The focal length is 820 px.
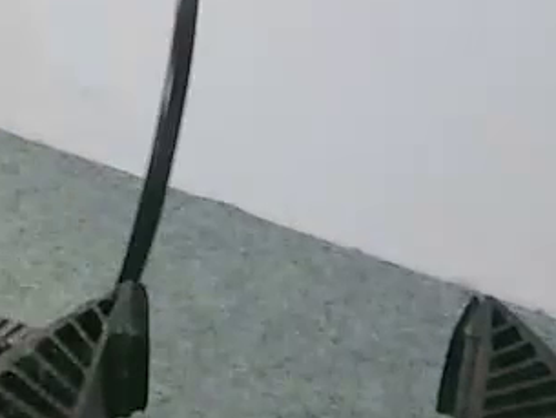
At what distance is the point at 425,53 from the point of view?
20.57 inches

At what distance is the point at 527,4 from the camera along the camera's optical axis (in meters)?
0.483

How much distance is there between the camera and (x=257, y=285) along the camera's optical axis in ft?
1.779

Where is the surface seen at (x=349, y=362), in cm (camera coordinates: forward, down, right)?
(48.0, 8.7, 4.0)

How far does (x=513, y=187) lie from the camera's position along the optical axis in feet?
1.734

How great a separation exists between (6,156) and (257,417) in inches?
14.66

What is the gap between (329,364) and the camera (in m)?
0.476

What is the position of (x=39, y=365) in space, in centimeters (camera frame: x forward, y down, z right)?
(11.0, 2.1, -3.2)

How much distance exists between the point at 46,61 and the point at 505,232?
39.8cm

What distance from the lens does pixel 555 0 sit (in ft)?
1.560

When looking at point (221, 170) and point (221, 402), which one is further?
point (221, 170)

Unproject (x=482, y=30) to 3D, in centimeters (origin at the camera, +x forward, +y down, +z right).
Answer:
(50.1, -10.8, 12.3)

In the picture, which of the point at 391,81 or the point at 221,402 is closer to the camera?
the point at 221,402

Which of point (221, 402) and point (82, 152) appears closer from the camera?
point (221, 402)

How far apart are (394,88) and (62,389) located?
0.459m

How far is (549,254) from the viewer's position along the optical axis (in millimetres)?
534

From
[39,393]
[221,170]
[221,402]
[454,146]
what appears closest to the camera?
[39,393]

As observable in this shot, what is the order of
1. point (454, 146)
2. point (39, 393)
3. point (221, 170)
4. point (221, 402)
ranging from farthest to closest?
point (221, 170) → point (454, 146) → point (221, 402) → point (39, 393)

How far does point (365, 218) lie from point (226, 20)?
6.78 inches

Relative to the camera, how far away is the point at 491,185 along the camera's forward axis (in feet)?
1.755

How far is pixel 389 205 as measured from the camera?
575 millimetres

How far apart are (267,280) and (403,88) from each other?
0.154 metres

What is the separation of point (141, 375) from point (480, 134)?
0.432 m
